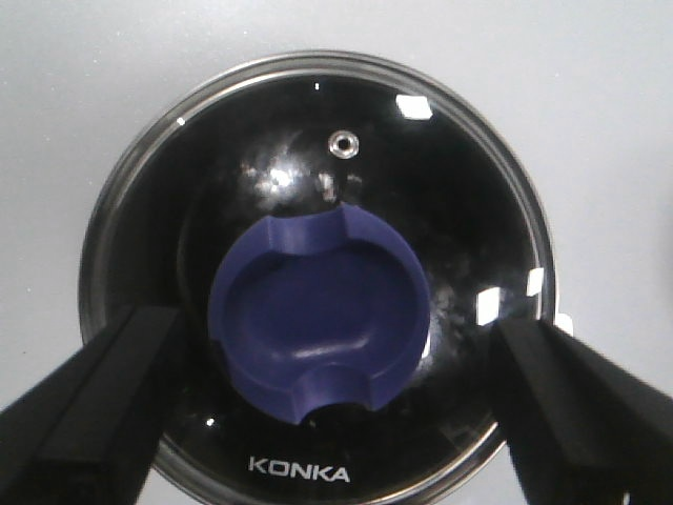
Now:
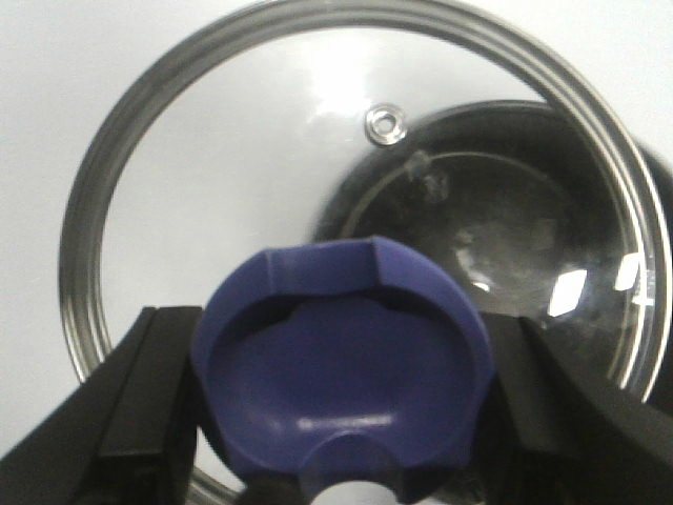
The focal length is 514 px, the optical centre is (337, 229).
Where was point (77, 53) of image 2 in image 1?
out of view
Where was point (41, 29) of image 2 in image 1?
out of view
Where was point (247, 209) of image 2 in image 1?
[85, 218]
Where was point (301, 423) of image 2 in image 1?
moved
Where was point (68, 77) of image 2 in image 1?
out of view
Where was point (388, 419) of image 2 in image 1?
moved
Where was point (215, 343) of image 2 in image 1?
on the gripper
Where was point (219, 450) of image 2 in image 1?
on the gripper
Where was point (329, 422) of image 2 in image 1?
moved
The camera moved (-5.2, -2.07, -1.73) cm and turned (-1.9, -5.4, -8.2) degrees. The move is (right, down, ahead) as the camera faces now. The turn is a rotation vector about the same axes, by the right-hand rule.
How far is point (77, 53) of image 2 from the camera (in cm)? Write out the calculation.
In image 1: out of view, so can't triangulate
Depth by eye: about 30.5 cm
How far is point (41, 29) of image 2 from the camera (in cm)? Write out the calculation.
In image 1: out of view, so can't triangulate
Depth by eye: about 30.5 cm
